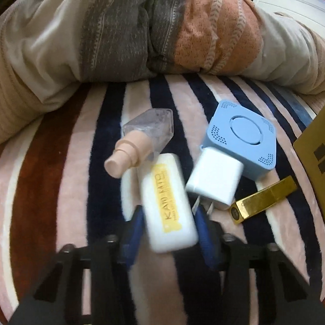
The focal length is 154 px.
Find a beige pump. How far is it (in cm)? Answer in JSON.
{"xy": [141, 140], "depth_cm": 11.0}
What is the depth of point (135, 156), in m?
0.106
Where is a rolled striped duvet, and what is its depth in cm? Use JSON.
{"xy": [145, 42], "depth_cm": 16.0}
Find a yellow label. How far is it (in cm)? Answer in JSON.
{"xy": [167, 202], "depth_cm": 11.6}
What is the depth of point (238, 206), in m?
0.122
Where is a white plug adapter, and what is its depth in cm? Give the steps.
Location: (214, 175)
Opposite edges: (194, 166), (236, 188)
Span in pixels = sqrt((236 - 194)^2 + (188 - 166)^2) = 47 px
Actual span ≈ 4.0 cm
Depth = focal length * actual span / span in pixels = 154 * 4.0 / 47 = 13.1 cm
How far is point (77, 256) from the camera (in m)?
0.064
